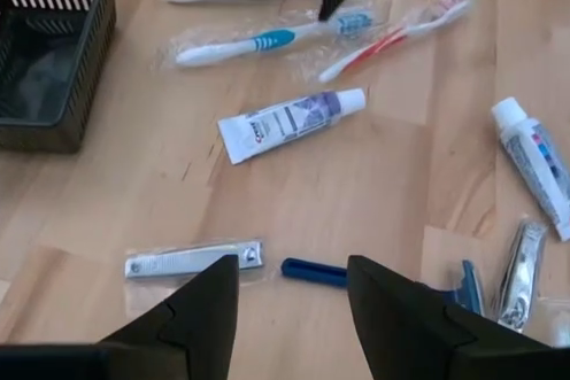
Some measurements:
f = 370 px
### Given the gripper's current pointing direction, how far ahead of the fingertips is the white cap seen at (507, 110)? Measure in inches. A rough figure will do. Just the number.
7

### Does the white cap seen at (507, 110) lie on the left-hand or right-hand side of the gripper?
right

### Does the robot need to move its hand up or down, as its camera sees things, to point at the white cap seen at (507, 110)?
up

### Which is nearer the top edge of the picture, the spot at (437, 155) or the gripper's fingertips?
the spot at (437, 155)

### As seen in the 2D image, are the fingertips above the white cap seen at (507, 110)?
no

